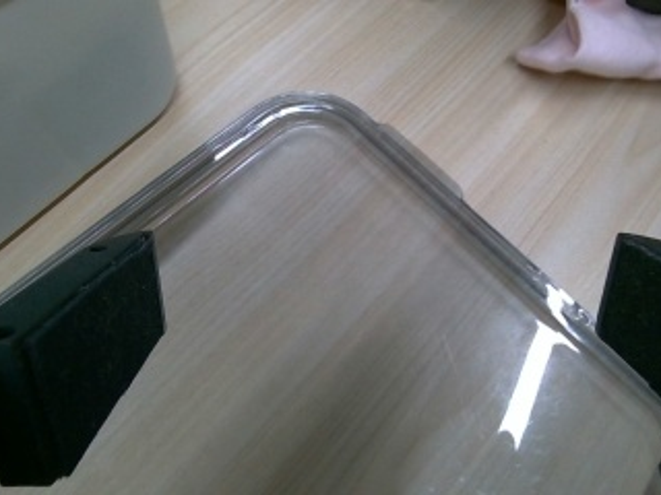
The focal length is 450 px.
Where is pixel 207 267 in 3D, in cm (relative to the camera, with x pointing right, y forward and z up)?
(-4.2, 15.4, -0.7)

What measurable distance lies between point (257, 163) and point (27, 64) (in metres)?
0.075

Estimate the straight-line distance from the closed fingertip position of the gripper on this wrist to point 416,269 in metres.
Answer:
0.051

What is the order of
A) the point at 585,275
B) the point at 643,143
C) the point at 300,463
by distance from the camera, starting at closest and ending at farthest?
the point at 300,463 < the point at 585,275 < the point at 643,143

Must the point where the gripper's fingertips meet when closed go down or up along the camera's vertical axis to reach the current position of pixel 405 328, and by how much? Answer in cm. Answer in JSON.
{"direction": "down", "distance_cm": 2.6}

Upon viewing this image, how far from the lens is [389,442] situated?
0.140 metres

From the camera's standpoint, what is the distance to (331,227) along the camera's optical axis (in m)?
0.162

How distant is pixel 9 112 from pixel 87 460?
9.9 cm

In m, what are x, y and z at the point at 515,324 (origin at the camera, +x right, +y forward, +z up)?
(0.065, 0.154, -0.027)

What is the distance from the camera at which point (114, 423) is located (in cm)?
13.7

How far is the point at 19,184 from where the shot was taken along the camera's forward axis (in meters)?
0.136

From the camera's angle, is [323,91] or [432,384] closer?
[432,384]

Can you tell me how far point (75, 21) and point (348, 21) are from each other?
0.377ft

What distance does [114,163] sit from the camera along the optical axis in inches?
6.46

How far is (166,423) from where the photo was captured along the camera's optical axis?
138 mm

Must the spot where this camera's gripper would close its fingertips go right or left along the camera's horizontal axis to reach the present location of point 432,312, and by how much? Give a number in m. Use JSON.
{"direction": "right", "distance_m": 0.021}

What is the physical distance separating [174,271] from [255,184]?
0.137 feet

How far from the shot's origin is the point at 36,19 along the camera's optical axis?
0.104m

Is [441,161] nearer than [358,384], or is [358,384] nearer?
[358,384]

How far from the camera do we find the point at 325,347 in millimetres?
148

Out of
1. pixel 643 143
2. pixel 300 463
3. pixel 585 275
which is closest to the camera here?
pixel 300 463

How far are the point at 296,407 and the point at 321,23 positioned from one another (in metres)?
0.155

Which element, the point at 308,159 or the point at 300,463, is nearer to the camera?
the point at 300,463

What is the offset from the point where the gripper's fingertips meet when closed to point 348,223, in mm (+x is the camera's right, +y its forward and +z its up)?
(-8, 52, 11)

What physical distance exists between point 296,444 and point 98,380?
0.083 meters

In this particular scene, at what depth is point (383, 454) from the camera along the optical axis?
0.139 meters

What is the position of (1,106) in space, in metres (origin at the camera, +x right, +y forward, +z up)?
(-0.081, 0.112, 0.035)
